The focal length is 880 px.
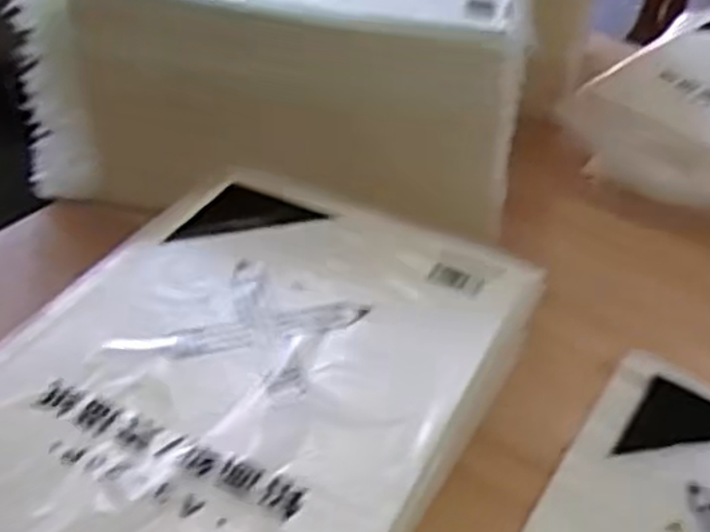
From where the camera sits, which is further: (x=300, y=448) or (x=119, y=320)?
(x=119, y=320)

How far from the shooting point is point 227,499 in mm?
568

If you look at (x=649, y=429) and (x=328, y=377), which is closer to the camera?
(x=328, y=377)

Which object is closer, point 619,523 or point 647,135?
point 619,523

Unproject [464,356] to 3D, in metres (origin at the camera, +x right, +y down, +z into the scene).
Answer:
(0.084, 0.069, 0.672)

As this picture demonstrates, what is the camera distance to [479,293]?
731 millimetres

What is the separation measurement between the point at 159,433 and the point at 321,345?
13.9 cm

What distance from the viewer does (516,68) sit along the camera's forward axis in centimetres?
83.7

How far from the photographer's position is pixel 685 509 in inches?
28.90

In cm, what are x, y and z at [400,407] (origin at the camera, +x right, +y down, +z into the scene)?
(3.3, 10.0, 63.1)

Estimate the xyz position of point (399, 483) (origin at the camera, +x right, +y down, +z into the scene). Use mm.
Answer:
(29, 143, 583)

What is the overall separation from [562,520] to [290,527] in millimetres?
270

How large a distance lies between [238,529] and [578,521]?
0.31m

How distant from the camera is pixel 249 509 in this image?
56.2cm

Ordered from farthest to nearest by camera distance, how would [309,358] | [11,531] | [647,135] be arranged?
[647,135] > [309,358] > [11,531]

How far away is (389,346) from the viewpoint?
0.68 metres

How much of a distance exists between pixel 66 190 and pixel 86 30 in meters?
0.20

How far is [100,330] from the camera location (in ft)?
2.19

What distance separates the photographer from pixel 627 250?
3.283 ft

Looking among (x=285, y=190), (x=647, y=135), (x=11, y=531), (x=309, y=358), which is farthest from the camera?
(x=647, y=135)

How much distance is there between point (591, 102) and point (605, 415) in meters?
0.54

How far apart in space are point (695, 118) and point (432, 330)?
0.62 meters

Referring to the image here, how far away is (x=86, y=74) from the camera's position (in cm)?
97.6
